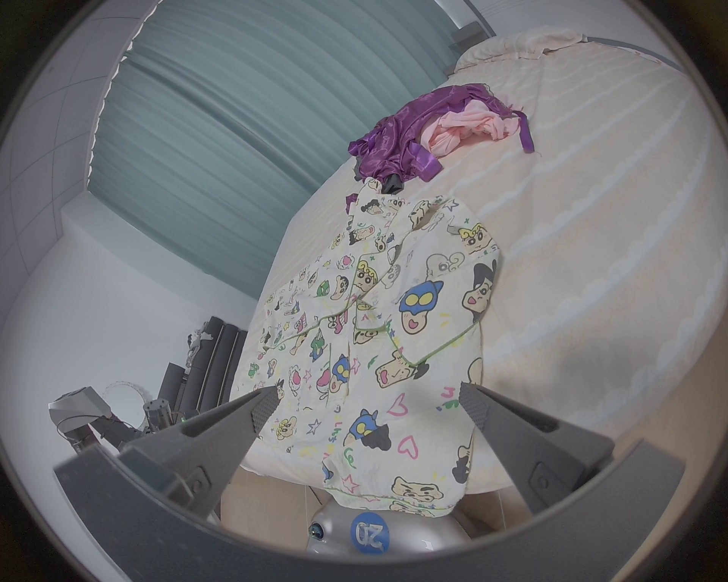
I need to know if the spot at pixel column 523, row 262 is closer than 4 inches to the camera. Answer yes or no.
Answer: No
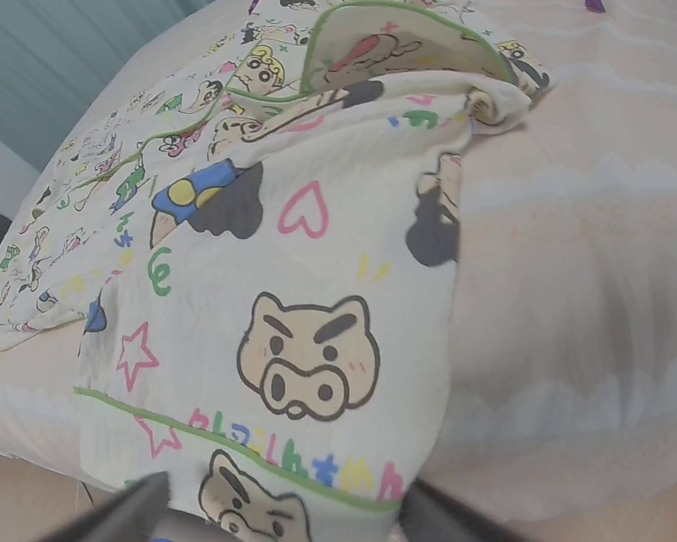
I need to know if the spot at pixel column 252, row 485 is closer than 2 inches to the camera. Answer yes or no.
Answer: No
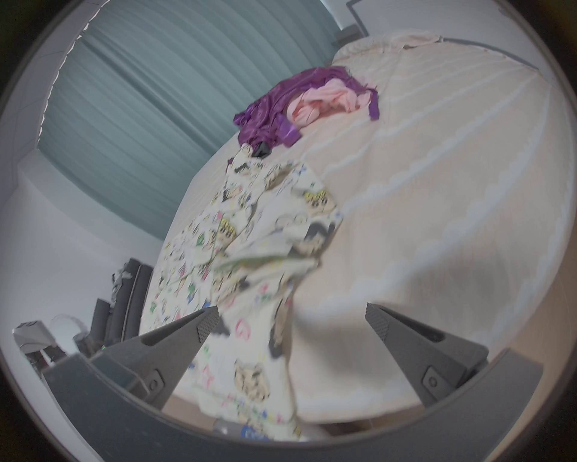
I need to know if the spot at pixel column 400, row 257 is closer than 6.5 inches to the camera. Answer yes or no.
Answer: Yes
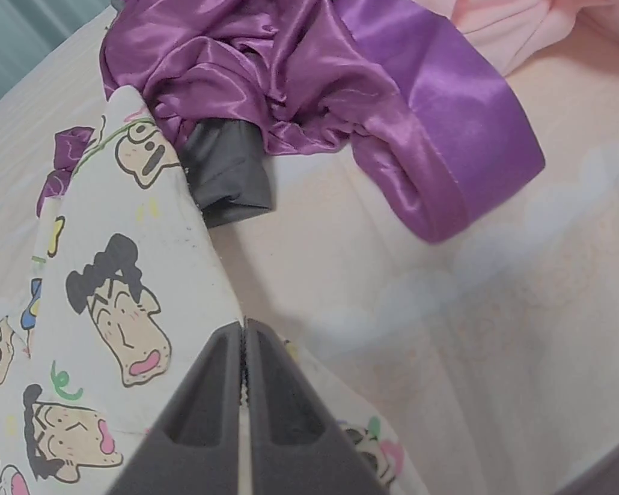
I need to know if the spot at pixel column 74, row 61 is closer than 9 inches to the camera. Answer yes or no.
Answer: No
